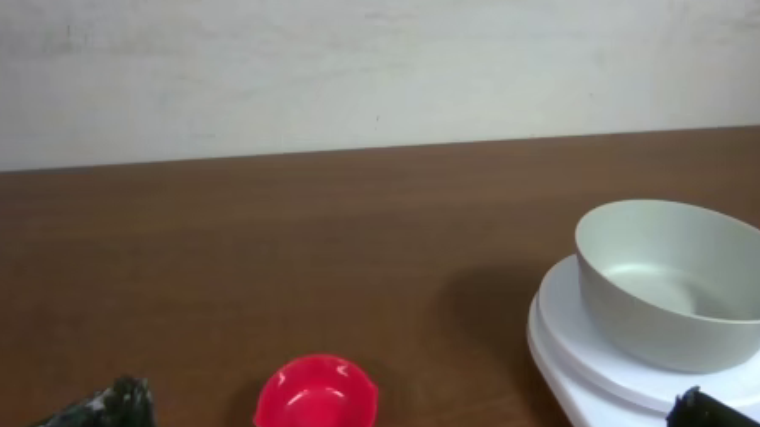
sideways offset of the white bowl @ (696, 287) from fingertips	17.5 centimetres right.
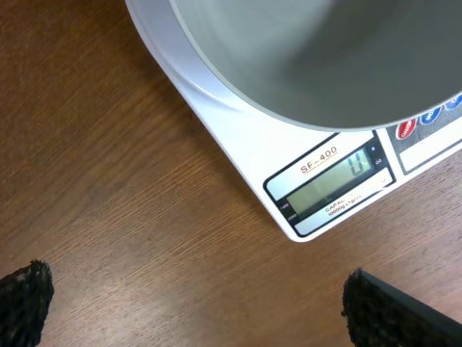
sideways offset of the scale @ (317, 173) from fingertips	6.6 centimetres right.
